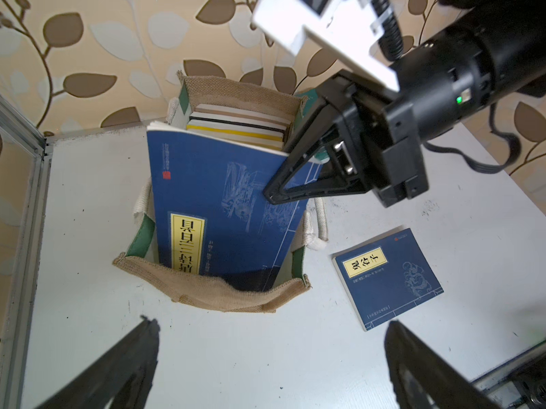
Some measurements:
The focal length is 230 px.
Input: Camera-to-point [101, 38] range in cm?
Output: ~45.4 centimeters.
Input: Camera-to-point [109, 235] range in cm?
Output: ~45.1 centimeters.
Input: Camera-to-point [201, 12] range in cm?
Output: ~47.5 centimeters.
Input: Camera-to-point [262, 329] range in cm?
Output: ~39.8 centimeters.
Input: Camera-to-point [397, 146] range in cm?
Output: ~14.0 centimeters.
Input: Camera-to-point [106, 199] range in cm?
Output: ~48.4 centimeters.
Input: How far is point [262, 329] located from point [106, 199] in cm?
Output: ~41.0 centimeters.
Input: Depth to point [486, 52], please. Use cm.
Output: ~13.3 centimeters.
